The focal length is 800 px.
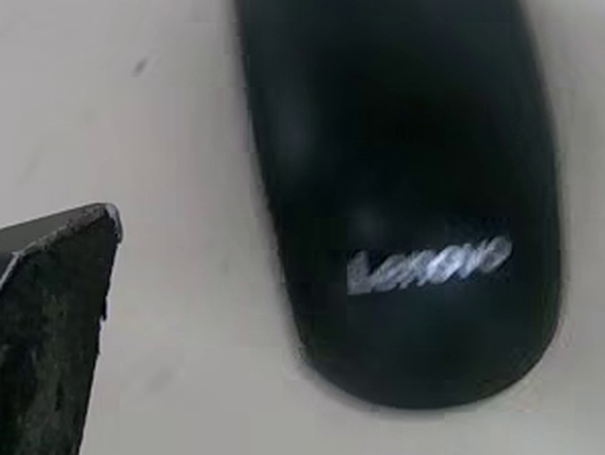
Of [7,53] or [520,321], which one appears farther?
[7,53]

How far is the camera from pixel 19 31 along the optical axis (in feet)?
0.564

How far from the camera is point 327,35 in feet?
0.479

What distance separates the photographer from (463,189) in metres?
0.138

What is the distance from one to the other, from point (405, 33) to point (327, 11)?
15 mm

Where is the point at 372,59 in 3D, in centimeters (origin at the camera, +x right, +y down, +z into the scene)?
(1.3, -3.1, 14.4)

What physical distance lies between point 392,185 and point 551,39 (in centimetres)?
5.7

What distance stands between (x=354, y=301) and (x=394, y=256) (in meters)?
0.010

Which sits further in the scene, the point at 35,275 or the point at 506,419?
the point at 506,419

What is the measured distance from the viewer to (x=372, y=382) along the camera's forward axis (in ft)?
0.463

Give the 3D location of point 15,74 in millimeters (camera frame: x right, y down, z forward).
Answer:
(-62, -33, 170)

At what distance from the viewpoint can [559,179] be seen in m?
0.152

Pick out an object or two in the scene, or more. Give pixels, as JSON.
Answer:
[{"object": "mouse cover", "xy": [396, 128]}]

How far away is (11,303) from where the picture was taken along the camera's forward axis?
6.9 cm

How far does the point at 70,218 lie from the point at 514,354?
8.3cm

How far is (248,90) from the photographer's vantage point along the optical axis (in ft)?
0.501

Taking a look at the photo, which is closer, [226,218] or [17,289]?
[17,289]

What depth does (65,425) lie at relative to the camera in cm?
8.0
